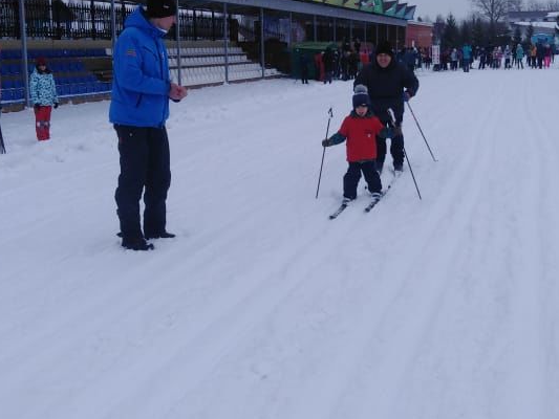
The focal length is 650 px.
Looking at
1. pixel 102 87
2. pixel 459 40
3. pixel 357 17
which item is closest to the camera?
pixel 102 87

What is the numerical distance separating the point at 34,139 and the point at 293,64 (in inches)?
646

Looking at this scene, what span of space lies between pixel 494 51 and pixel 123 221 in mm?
39102

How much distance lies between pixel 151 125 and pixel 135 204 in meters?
0.61

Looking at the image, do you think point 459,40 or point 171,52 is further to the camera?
point 459,40

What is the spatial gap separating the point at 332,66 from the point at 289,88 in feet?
15.3

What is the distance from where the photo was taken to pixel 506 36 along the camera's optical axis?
2180 inches

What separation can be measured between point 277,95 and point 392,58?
444 inches

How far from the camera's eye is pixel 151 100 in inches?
193

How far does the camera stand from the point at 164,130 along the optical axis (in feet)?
16.9

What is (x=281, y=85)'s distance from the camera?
23.0m

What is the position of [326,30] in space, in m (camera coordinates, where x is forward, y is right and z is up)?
(39.96, 2.96, 11.25)

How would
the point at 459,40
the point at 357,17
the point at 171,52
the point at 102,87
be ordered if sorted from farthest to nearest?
1. the point at 459,40
2. the point at 357,17
3. the point at 171,52
4. the point at 102,87

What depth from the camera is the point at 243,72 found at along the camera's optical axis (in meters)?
25.6

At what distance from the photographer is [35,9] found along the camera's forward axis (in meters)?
19.5

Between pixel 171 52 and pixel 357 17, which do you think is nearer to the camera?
pixel 171 52

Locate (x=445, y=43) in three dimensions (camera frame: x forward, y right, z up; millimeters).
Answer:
(55421, 14623, 14670)

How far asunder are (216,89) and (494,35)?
53.7m

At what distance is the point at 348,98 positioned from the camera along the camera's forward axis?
18214 millimetres

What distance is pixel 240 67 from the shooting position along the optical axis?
26.0 meters

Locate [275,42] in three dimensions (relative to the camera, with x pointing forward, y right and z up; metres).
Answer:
(28.12, -0.18, 7.36)

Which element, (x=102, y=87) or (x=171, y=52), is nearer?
(x=102, y=87)

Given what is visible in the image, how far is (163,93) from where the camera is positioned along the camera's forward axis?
4873 millimetres
